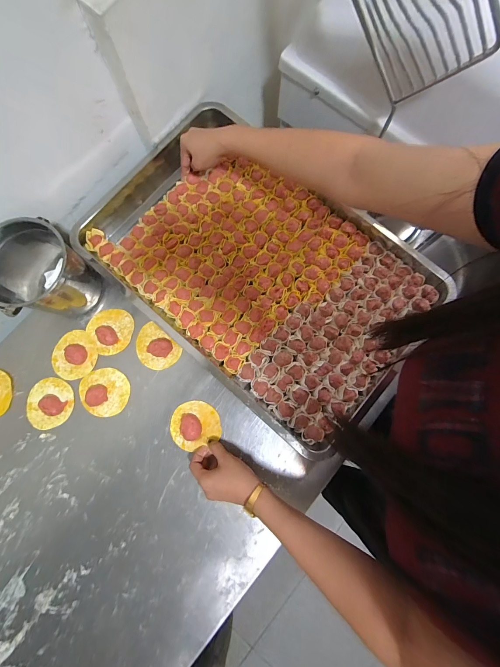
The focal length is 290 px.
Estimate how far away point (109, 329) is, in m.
0.524
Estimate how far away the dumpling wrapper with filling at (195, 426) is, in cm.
48.7
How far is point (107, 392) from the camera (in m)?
0.515
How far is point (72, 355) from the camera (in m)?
0.525
